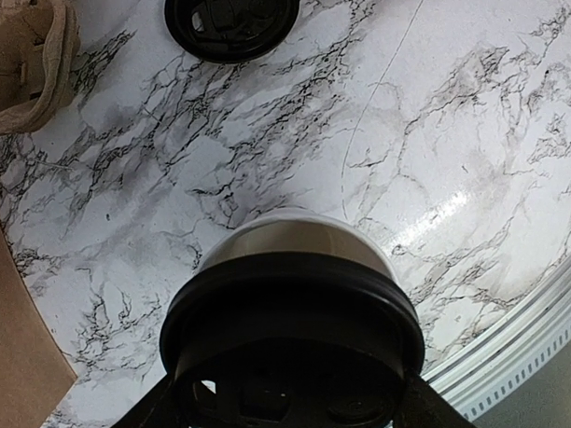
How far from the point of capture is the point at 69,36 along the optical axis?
152 millimetres

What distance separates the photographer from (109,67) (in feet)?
0.654

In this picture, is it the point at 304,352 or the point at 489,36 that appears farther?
the point at 489,36

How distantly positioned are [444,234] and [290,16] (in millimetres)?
196

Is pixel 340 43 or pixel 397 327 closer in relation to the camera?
pixel 397 327

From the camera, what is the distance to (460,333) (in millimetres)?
243

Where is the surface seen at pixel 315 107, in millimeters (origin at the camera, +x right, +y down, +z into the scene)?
(21, -74, 209)

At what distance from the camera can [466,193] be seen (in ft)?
0.726

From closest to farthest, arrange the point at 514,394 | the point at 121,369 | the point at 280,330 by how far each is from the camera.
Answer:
the point at 280,330, the point at 121,369, the point at 514,394

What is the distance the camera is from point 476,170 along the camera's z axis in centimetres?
21.8

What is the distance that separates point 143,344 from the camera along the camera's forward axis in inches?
9.40

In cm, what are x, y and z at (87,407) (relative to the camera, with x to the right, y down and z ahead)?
(-22.0, 21.1, 25.4)

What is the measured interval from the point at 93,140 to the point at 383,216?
228 millimetres

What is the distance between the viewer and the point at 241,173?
0.709ft

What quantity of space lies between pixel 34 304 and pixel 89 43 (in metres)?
0.244

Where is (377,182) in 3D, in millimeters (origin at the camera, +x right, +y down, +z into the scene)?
(66, -23, 219)

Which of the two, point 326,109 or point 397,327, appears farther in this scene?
point 326,109

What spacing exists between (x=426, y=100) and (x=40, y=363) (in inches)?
15.72

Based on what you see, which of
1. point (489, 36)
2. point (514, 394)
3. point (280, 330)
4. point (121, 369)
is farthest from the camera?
point (514, 394)

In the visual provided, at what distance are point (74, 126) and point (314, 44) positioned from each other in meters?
0.195

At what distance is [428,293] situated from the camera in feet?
0.770

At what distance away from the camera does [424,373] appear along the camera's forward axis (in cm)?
25.0

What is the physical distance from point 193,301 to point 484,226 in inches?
9.47
